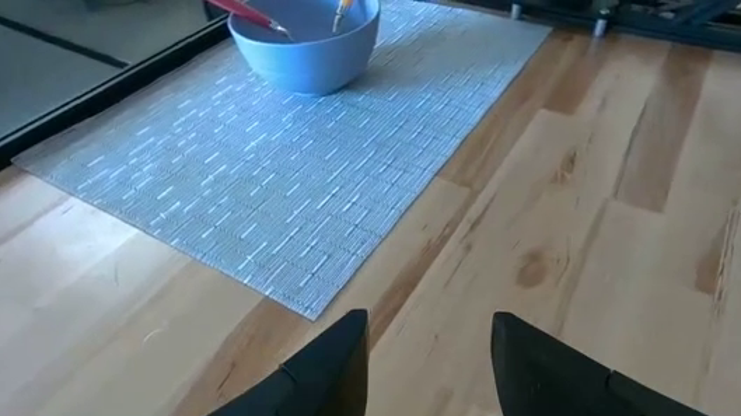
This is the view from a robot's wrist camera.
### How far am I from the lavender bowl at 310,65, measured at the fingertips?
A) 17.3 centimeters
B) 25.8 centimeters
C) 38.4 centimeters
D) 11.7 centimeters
C

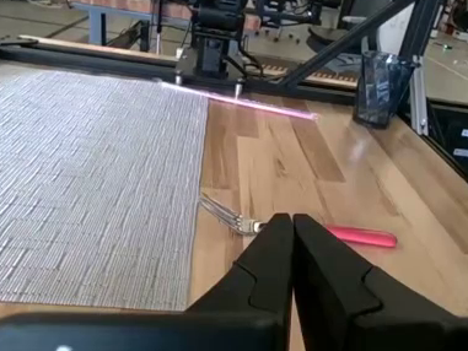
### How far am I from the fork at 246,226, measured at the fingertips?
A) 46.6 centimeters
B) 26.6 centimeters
B

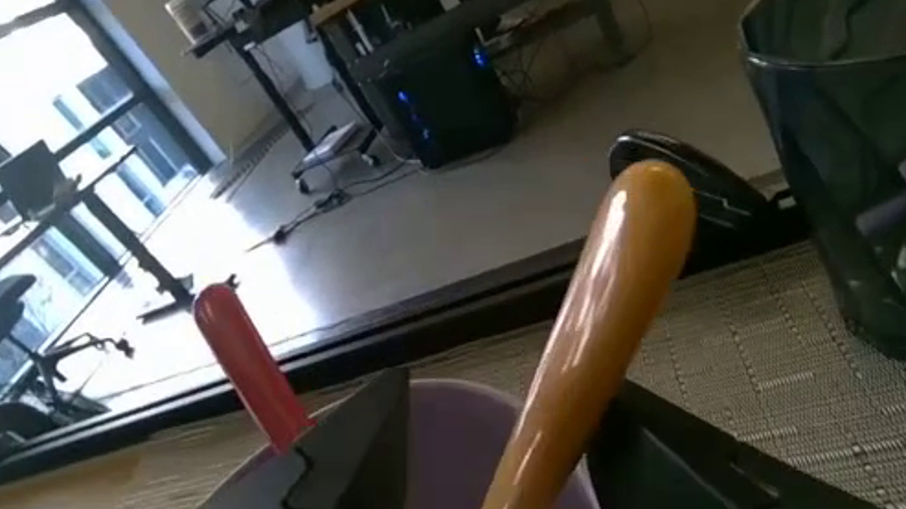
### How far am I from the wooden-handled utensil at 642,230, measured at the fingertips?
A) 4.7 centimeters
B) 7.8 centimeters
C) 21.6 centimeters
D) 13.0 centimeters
A

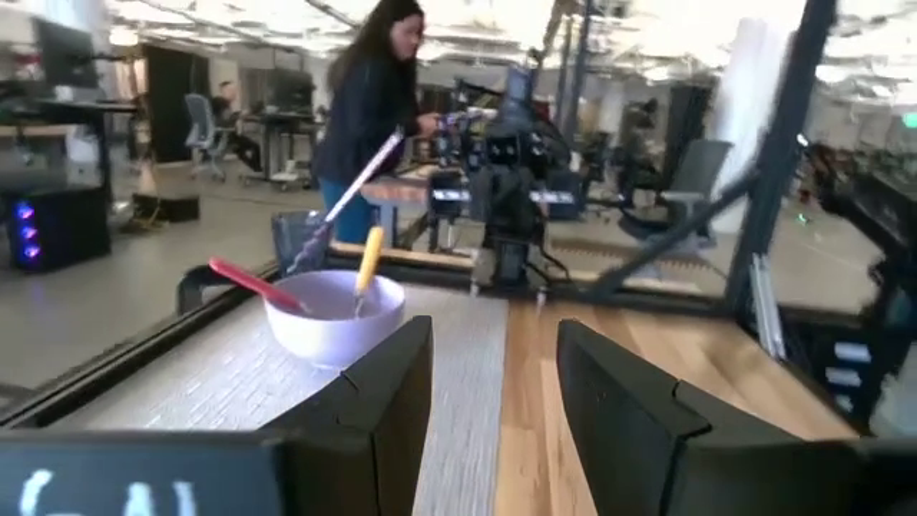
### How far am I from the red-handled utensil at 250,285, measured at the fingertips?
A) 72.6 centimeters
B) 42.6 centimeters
B

